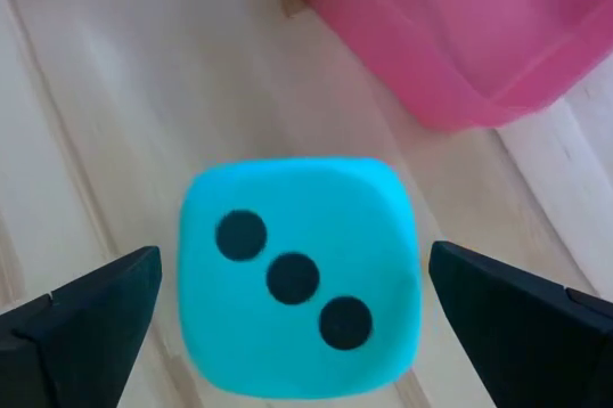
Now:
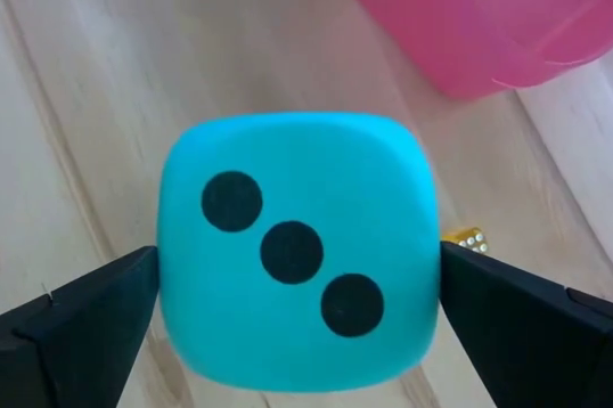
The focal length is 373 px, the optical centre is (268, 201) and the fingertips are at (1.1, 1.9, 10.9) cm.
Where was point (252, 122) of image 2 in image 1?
[259, 169]
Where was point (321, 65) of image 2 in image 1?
[316, 103]
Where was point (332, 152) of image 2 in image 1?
[326, 190]
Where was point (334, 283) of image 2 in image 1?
[330, 304]
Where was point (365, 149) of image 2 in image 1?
[353, 188]
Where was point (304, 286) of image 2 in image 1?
[303, 307]
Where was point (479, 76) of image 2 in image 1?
[454, 116]
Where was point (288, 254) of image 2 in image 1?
[290, 280]
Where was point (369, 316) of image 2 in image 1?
[361, 331]
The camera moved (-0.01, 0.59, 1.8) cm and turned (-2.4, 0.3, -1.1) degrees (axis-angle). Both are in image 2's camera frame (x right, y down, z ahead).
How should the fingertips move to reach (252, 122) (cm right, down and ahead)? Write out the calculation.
Same point in image 1: (259, 169)
Lens distortion: small
With the camera's turn undone = (259, 169) rotated by (2.4, -0.3, 1.1) degrees = (258, 153)
Parallax in y = 153 - 122 = 31 px
Pixels from centre = 153 - 201 = -48 px
Depth = (focal length * move down - pixels from centre * move ahead) / parallax = (373 * 0.59 - (-48) * 1.8) / 31 = (220.07 - (-86.4)) / 31 = 306.47 / 31 = 9.9 cm
Right of the camera = (x - centre x) * depth / focal length = (252 - 268) * 9.9 / 373 = -0.4 cm
Down from the camera = (y - centre y) * depth / focal length = (122 - 201) * 9.9 / 373 = -2.1 cm
From the fingertips = (right, down, depth) - fingertips = (-0.4, -2.1, 9.9) - (1.1, 1.9, 10.9) = (-1.5, -4.0, -1.0) cm
Between the fingers? no
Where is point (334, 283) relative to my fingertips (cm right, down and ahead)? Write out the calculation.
Same point in image 1: (330, 304)
Lens distortion: small
With the camera's turn undone = (330, 304) rotated by (2.4, -0.3, 1.1) degrees = (326, 288)
Parallax in x = 326 - 334 = -8 px, too small to triangulate
Depth by eye ~ 10.2 cm
Right of the camera = (x - centre x) * depth / focal length = (334 - 268) * 10.2 / 373 = 1.8 cm
Down from the camera = (y - centre y) * depth / focal length = (283 - 201) * 10.2 / 373 = 2.2 cm
From the fingertips = (right, down, depth) - fingertips = (1.8, 2.2, 10.2) - (1.1, 1.9, 10.9) = (0.7, 0.3, -0.7) cm
Between the fingers? yes
